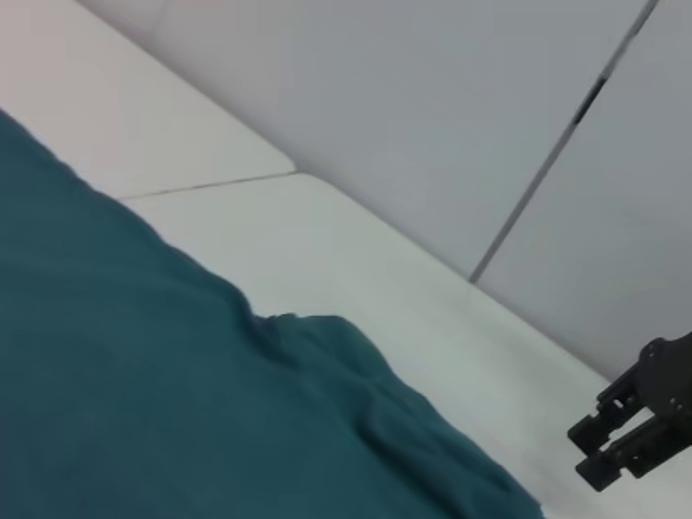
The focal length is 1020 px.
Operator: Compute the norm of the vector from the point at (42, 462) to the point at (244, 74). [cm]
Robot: approximately 58.0cm
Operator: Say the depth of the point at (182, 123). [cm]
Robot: approximately 85.6cm
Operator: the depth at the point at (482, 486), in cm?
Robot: approximately 54.5cm
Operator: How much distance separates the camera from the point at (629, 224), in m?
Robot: approximately 0.825m
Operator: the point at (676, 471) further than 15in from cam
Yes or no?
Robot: yes
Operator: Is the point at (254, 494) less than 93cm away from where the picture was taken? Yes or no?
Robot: yes
